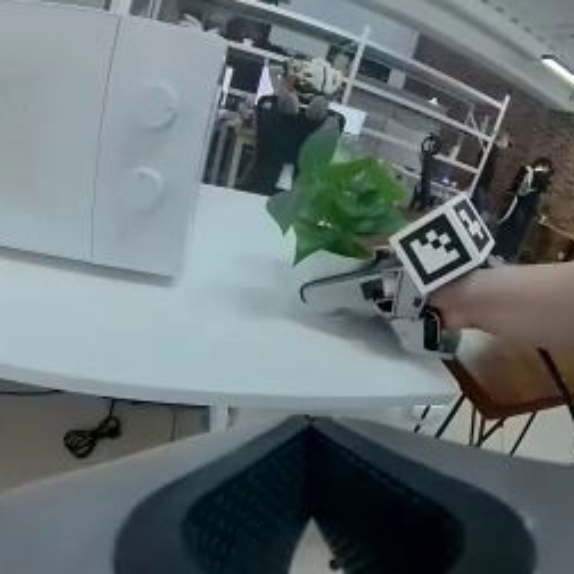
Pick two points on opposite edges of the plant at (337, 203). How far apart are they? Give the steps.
Actual span: about 13.2 cm
Edge pixels: (295, 260), (372, 158)
Span in the image = sqrt((372 - 295)^2 + (260 - 158)^2) = 128 px
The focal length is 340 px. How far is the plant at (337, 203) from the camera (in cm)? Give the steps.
Distance from the camera = focal length * actual span / span in the image = 340 * 13.2 / 128 = 35.1 cm
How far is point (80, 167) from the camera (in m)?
0.281
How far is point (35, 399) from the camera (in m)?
0.898
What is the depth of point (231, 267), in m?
0.444
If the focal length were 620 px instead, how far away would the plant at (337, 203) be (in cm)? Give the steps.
Distance from the camera = focal length * actual span / span in the image = 620 * 13.2 / 128 = 63.9 cm
